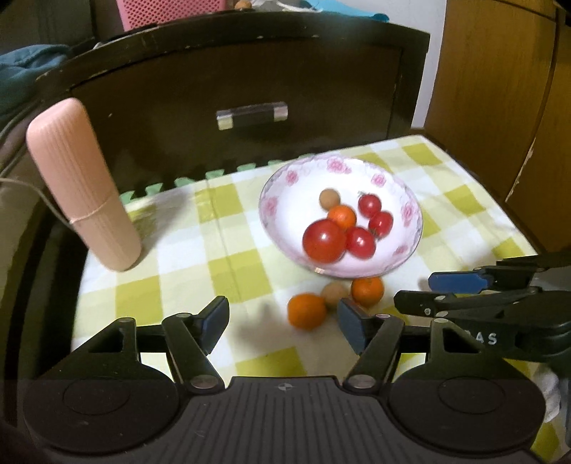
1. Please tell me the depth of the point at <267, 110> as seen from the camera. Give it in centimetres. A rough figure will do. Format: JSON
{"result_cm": 30}
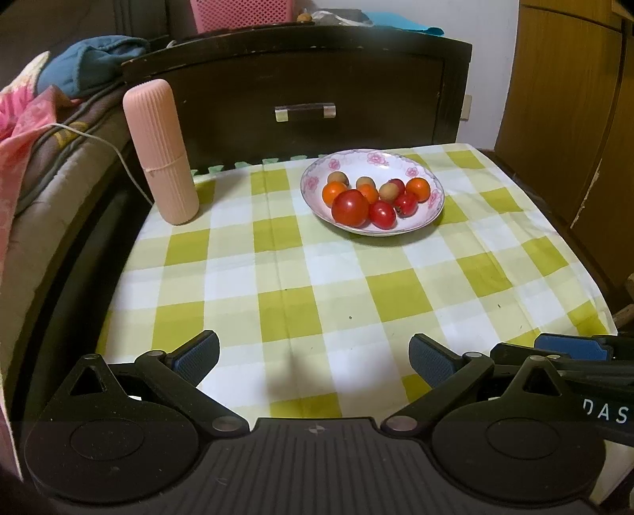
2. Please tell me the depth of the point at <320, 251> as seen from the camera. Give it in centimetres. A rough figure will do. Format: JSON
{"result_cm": 32}
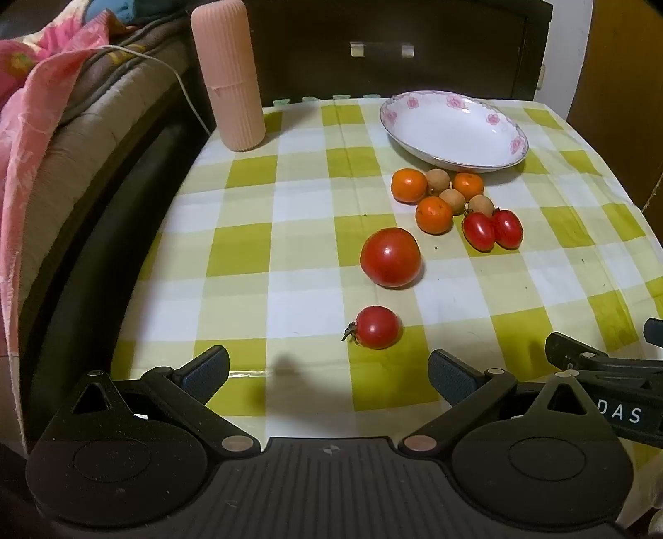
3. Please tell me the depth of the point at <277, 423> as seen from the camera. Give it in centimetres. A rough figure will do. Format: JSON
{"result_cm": 17}
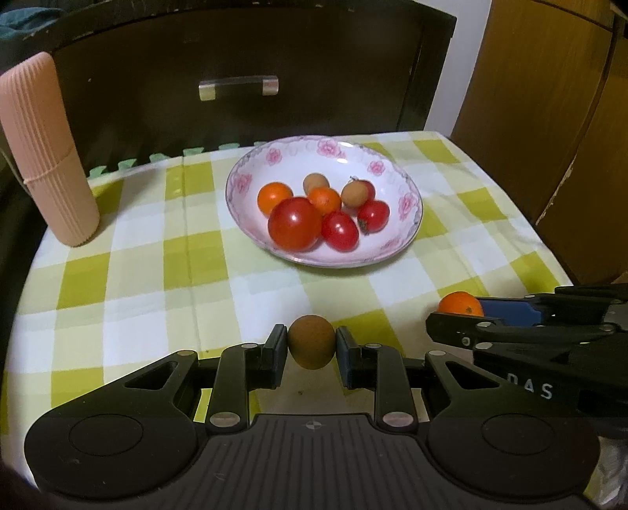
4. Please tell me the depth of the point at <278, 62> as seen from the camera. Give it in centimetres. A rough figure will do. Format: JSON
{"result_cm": 27}
